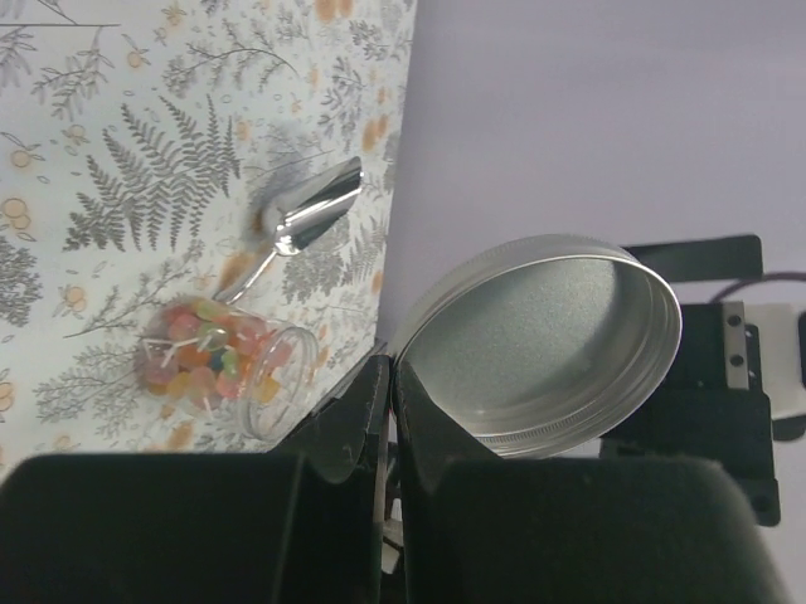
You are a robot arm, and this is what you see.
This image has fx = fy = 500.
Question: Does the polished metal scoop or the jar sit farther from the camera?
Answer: polished metal scoop

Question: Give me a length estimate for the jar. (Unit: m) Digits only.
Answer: 0.128

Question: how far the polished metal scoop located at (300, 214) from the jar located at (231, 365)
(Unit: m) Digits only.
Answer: 0.146

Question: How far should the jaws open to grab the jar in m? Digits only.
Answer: 0.083

